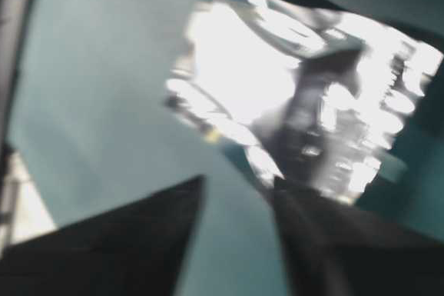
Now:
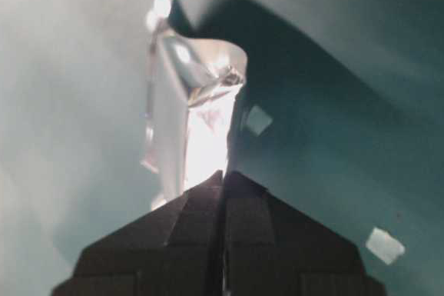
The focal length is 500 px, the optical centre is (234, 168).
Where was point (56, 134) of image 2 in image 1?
[135, 141]
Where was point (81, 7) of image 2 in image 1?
[145, 31]
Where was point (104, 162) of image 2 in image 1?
[169, 154]
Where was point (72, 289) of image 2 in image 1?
on the gripper
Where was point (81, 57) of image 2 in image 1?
[148, 71]
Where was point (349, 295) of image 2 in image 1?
on the gripper
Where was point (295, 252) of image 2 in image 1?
on the gripper
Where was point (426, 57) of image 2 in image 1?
out of view
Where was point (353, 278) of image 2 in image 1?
on the gripper
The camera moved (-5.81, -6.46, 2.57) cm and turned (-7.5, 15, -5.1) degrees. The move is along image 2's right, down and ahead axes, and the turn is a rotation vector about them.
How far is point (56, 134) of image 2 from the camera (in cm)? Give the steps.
Same point in image 1: (135, 141)
Lens distortion: small
With the camera's turn undone = (135, 141) rotated by (7.5, -15, 5.1) degrees = (-9, 52)
Shift in y = 52 - 134 = -82 px
Pixels from centre = 52 - 168 = -116 px
Depth = (focal length * move down - pixels from centre * move ahead) / shift = (500 * (-6.46) - (-116) * 2.57) / (-82) = (-3230 - (-298.12)) / (-82) = -2931.88 / (-82) = 35.8 cm
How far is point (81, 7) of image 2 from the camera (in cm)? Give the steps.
Same point in image 1: (145, 31)
Lens distortion: small
With the camera's turn undone = (145, 31) rotated by (7.5, -15, 5.1) degrees = (9, -73)
Shift in y = -73 - 7 = -80 px
Pixels from centre = -73 - 168 = -241 px
Depth = (focal length * move down - pixels from centre * move ahead) / shift = (500 * (-6.46) - (-241) * 2.57) / (-80) = (-3230 - (-619.37)) / (-80) = -2610.63 / (-80) = 32.6 cm
